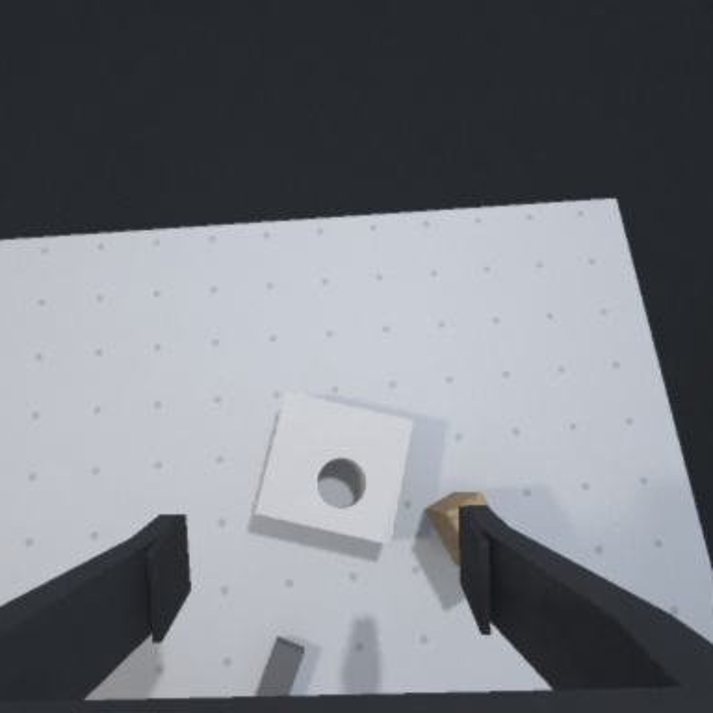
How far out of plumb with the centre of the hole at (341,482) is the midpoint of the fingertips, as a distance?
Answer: 0.02 m
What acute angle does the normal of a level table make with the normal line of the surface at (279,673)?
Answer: 0°
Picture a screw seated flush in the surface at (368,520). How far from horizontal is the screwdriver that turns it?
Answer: 90°
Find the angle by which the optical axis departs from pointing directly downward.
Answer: 15°
